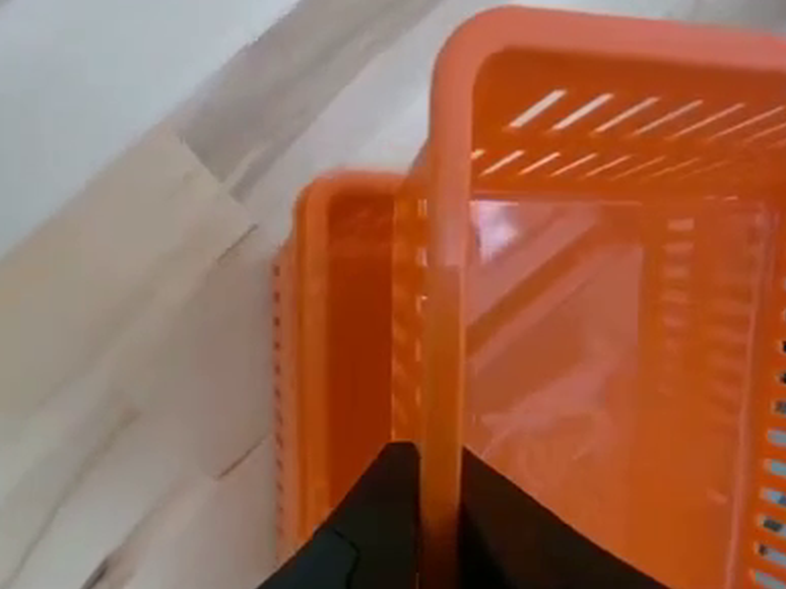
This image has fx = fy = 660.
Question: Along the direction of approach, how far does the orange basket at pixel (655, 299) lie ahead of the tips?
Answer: Roughly 3.3in.

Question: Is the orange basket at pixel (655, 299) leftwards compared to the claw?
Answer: no

